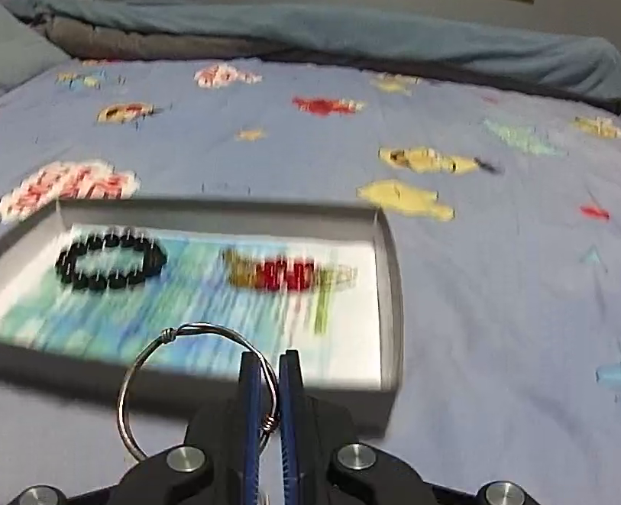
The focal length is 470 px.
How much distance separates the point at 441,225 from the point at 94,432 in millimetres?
336

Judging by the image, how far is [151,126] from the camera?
0.664 meters

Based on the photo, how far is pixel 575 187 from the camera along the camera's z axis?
53.5cm

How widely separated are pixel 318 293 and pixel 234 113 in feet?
1.607

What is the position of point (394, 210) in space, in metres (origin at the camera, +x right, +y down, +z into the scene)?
(0.081, -0.040, 0.445)

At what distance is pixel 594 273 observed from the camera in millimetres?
362

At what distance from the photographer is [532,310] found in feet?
1.041

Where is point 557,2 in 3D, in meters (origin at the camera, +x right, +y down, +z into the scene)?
(1.274, -1.235, 1.880)

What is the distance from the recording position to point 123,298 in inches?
12.35

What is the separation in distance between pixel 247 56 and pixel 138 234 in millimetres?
900

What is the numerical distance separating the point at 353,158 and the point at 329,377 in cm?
36.6

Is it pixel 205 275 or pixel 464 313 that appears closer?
pixel 464 313

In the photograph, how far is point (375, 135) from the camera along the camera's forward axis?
2.171ft

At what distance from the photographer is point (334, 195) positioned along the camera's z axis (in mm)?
473

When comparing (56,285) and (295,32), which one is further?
(295,32)

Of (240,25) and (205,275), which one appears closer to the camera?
(205,275)

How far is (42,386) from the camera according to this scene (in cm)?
23.3

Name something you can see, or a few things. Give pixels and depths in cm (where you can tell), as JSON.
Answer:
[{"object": "silver wire bangle", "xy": [149, 387]}, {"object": "shallow grey tray", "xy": [388, 280]}, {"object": "black bead bracelet", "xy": [111, 259]}, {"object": "rolled duvet", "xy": [308, 32], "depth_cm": 111.4}]
